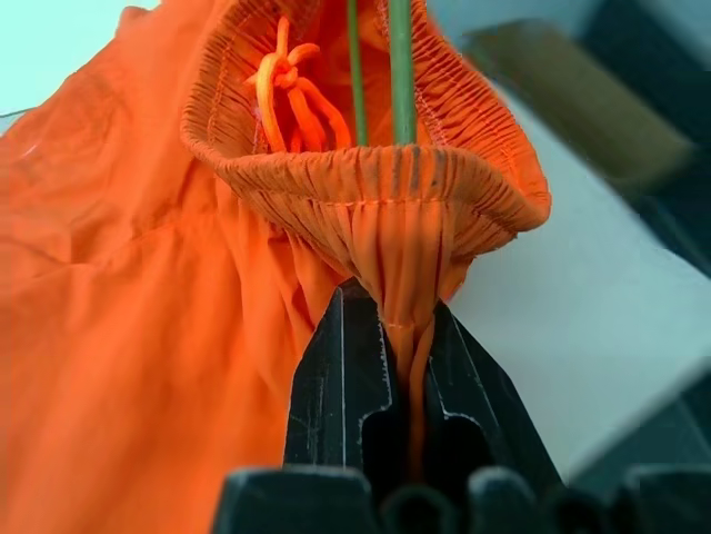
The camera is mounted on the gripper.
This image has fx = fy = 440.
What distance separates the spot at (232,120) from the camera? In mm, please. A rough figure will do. About 122 millimeters.
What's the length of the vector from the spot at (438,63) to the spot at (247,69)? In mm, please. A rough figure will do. About 57 millimeters.
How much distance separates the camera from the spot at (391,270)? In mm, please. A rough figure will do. About 65 millimeters.
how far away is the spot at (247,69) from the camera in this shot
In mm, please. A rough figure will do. About 130 millimeters.
